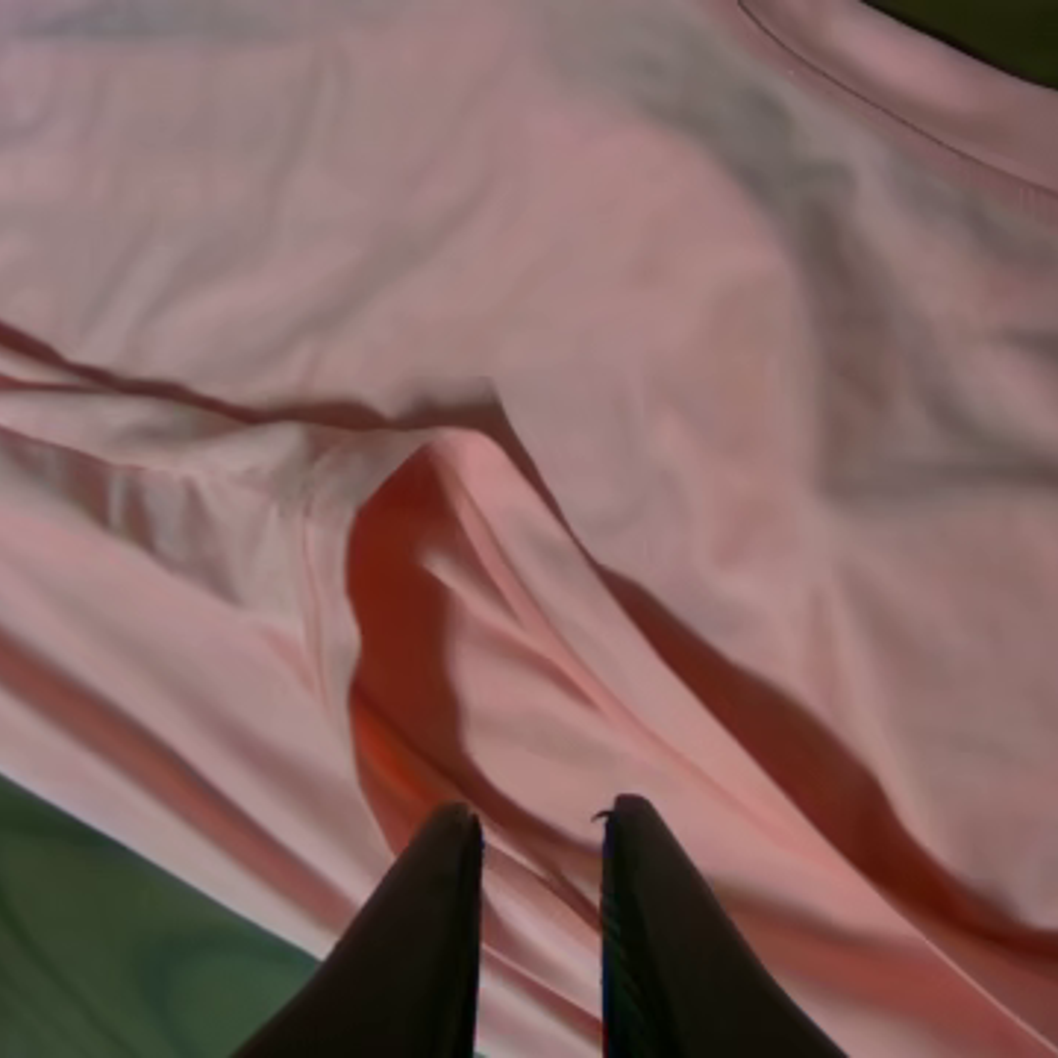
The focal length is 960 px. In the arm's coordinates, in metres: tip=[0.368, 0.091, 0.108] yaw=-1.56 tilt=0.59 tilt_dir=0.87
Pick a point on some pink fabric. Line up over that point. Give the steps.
Pink fabric: at (527, 407)
Going straight down, the gripper lands at: (795, 666)
Error right in the picture ≈ -0.063 m
Error up in the picture ≈ 0.055 m
Picture right, in the arm's axes = (cos(yaw), sin(yaw)) = (cos(-1.56), sin(-1.56)) = (0.011, -1.000)
Picture up, in the arm's axes = (-sin(yaw), cos(yaw)) = (1.000, 0.011)
Move = error right × picture right + error up × picture up = -0.063 × (0.011, -1.000) + 0.055 × (1.000, 0.011) = (0.054, 0.064) m
Goal = tip + move = (0.368, 0.091) + (0.054, 0.064) = (0.422, 0.155) m
Length of the move = √(0.054² + 0.064²) = 0.084 m
Lined up to begin with (within 0.02 m)? 0.084 ≥ 0.02, so no
